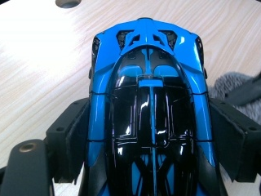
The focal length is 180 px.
For this image, determine the depth of the spot at pixel (x=229, y=184). I need it in centimetres.
Approx. 18.7cm.
Of the spot at pixel (x=58, y=20) and the spot at pixel (x=145, y=38), which sits deeper in the scene?
The spot at pixel (x=58, y=20).
What's the depth of the spot at pixel (x=104, y=178) in this frame? I need it in centimetres.
Approx. 7.4cm.
Estimate the distance from the camera to the spot at pixel (x=212, y=175). I need it in centimetres.
Approx. 7.4cm.
How far would I have to move to get from the spot at pixel (x=58, y=20) to the spot at pixel (x=229, y=184) in a straight line? I need it in centimetres.
Approx. 35.1cm.
